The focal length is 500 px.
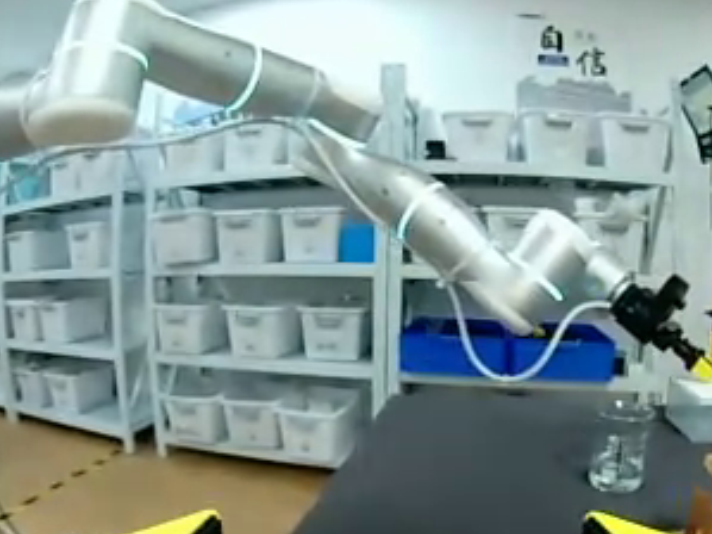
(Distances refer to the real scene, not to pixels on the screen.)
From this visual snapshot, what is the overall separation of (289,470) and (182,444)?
0.57 metres

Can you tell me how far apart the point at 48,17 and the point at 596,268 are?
143.18 inches

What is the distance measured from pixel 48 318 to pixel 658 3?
387.6cm

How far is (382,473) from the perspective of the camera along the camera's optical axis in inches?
19.69

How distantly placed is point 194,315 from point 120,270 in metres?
0.51

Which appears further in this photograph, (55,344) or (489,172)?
(55,344)

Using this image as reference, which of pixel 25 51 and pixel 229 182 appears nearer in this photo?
pixel 229 182

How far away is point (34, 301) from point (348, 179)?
2.71 metres

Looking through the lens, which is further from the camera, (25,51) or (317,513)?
(25,51)

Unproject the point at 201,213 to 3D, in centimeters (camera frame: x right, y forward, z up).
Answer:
(-69.6, 219.3, 25.4)

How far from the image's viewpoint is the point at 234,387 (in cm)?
240.2

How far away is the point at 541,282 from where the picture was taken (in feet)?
2.19

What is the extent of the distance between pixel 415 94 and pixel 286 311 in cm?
128.8

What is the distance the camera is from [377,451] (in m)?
0.57

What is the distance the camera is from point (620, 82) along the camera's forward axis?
222.1 cm

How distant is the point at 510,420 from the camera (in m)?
0.67

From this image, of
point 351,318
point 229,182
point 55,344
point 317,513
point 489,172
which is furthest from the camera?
point 55,344

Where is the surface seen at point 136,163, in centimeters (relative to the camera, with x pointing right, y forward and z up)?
(-115.7, 245.6, 57.5)

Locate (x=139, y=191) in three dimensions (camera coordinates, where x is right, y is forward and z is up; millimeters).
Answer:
(-1158, 2508, 429)

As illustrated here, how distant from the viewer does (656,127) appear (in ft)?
5.67

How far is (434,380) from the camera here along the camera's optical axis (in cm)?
192.1

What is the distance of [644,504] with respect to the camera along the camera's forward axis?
0.39 metres

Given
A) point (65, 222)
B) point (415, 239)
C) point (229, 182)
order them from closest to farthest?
point (415, 239) < point (229, 182) < point (65, 222)
